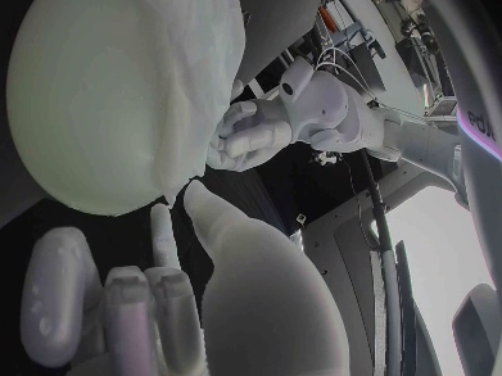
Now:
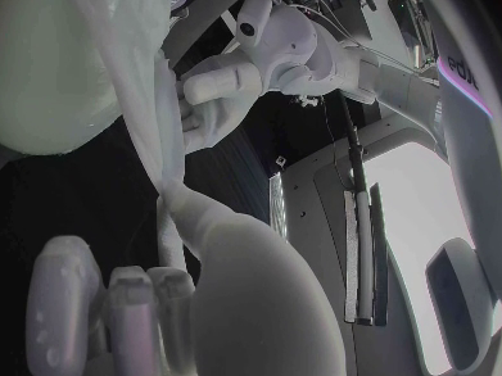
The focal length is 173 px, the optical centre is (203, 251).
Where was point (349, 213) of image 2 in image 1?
[376, 275]
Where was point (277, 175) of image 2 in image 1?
[298, 232]
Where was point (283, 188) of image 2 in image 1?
[303, 245]
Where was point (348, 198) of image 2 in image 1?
[374, 258]
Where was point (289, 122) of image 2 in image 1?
[310, 180]
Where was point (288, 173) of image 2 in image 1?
[308, 231]
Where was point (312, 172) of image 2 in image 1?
[333, 229]
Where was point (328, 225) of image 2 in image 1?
[350, 283]
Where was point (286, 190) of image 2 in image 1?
[307, 248]
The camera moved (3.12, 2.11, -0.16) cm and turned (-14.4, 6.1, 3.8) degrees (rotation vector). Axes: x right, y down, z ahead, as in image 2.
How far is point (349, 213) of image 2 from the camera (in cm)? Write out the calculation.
Same point in image 1: (376, 275)
Lens distortion: too large to triangulate
Depth ≈ 44.7 cm
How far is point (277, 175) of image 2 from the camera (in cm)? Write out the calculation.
Same point in image 1: (298, 232)
Lens distortion: too large to triangulate
Depth ≈ 264.1 cm
